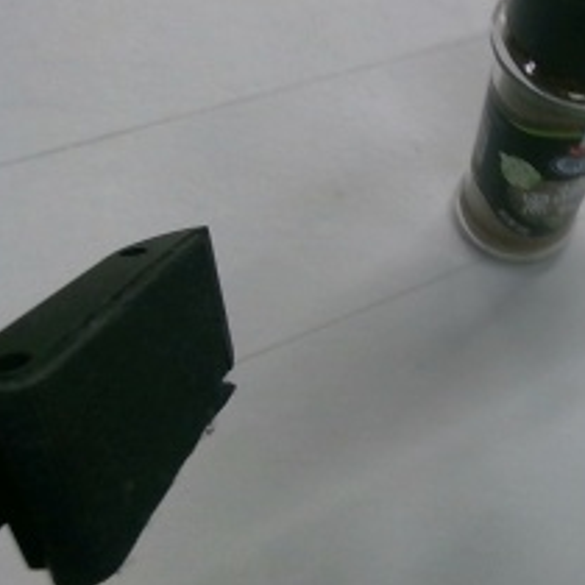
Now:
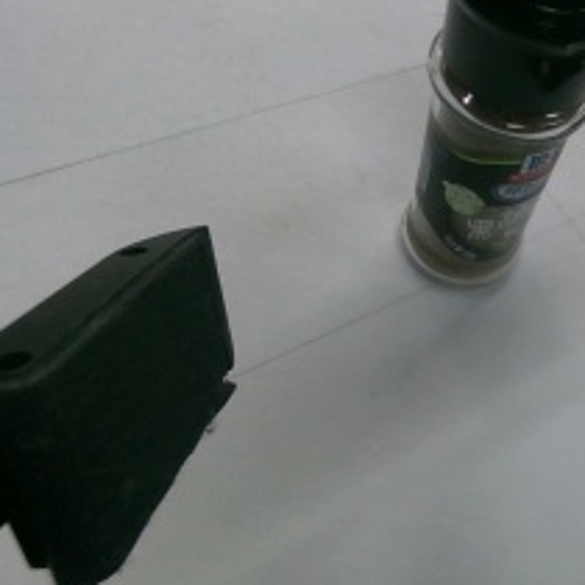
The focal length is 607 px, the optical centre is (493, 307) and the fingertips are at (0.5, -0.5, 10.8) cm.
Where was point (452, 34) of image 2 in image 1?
out of view
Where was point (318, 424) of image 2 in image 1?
[362, 394]
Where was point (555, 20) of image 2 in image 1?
out of view
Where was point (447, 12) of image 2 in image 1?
out of view
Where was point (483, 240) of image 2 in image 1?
[537, 216]
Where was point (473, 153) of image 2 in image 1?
[532, 124]
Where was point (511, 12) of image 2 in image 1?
out of view
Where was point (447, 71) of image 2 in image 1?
[510, 38]
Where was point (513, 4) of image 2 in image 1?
out of view
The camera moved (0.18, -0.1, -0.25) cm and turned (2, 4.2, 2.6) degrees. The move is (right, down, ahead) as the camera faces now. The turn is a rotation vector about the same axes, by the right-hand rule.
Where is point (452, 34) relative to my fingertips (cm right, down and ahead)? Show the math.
Match in image 1: out of view, so can't triangulate
Estimated depth ≈ 13.1 cm
Right of the camera = (x - centre x) × depth / focal length = (452 - 493) × 13.1 / 607 = -0.9 cm
Down from the camera = (y - centre y) × depth / focal length = (34 - 307) × 13.1 / 607 = -5.9 cm
Offset = (right, down, depth) - fingertips = (-0.9, -5.9, 13.1) - (0.5, -0.5, 10.8) = (-1.4, -5.4, 2.3) cm
Is that point where the fingertips would close? no
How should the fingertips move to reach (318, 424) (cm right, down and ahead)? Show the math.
Match in image 1: (362, 394)
Lens distortion: small
Without the rotation = (362, 394) rotated by (-2, -4.2, -2.6) degrees = (318, 425)
Parallax in y = 425 - 424 = 1 px, too small to triangulate
Estimated depth ≈ 17.5 cm
Right of the camera = (x - centre x) × depth / focal length = (318 - 493) × 17.5 / 607 = -5.0 cm
Down from the camera = (y - centre y) × depth / focal length = (424 - 307) × 17.5 / 607 = 3.4 cm
Offset = (right, down, depth) - fingertips = (-5.0, 3.4, 17.5) - (0.5, -0.5, 10.8) = (-5.5, 3.9, 6.7) cm
Is that point where the fingertips would close? no
